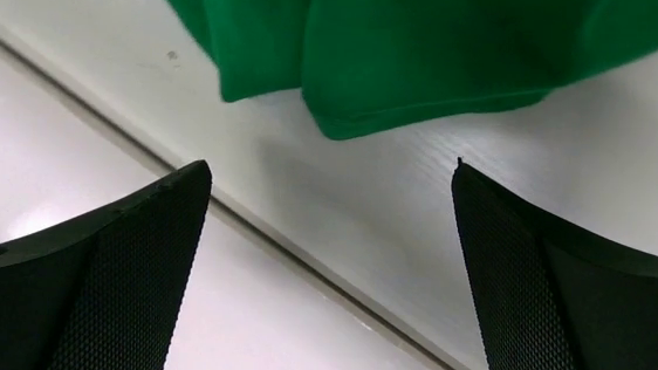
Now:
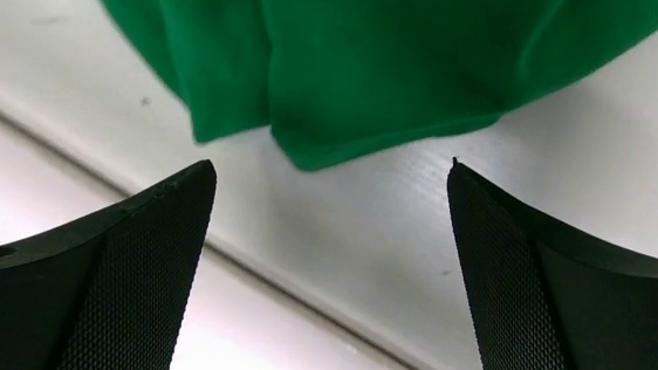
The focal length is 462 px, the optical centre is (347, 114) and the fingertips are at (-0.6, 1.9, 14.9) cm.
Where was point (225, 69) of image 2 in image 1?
[258, 24]
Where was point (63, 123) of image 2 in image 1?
[89, 73]
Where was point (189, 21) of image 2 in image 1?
out of view
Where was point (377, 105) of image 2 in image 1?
[415, 72]
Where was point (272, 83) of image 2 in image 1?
[307, 42]
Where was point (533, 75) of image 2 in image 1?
[595, 47]
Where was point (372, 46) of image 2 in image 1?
[414, 8]
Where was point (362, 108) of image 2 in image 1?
[398, 74]
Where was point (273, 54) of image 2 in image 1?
[311, 10]
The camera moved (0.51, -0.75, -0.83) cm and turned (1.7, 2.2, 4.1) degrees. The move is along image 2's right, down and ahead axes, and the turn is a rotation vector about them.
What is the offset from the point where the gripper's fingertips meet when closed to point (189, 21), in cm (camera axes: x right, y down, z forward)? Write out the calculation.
In image 1: out of view, so can't triangulate
Estimated depth ≈ 14.5 cm
Right of the camera = (x - centre x) × depth / focal length = (189 - 347) × 14.5 / 462 = -5.0 cm
Down from the camera = (y - centre y) × depth / focal length = (21 - 114) × 14.5 / 462 = -2.9 cm
From the fingertips = (right, down, depth) - fingertips = (-5.0, -2.9, 14.5) - (-0.6, 1.9, 14.9) = (-4.4, -4.8, -0.4) cm
Between the fingers? no
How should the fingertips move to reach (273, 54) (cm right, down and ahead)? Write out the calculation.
In image 1: (311, 10)
Lens distortion: small
Without the rotation = (311, 10) rotated by (-1.7, -2.2, -4.1) degrees = (287, 27)
Shift in y = 27 - 54 = -27 px
Pixels from centre = 27 - 114 = -87 px
Depth = (focal length × move down - pixels from centre × move ahead) / shift = (462 × (-0.75) - (-87) × (-0.83)) / (-27) = (-346.5 - 72.21) / (-27) = -418.71 / (-27) = 15.5 cm
Right of the camera = (x - centre x) × depth / focal length = (273 - 347) × 15.5 / 462 = -2.5 cm
Down from the camera = (y - centre y) × depth / focal length = (54 - 114) × 15.5 / 462 = -2.0 cm
From the fingertips = (right, down, depth) - fingertips = (-2.5, -2.0, 15.5) - (-0.6, 1.9, 14.9) = (-1.9, -3.9, 0.6) cm
Between the fingers? no
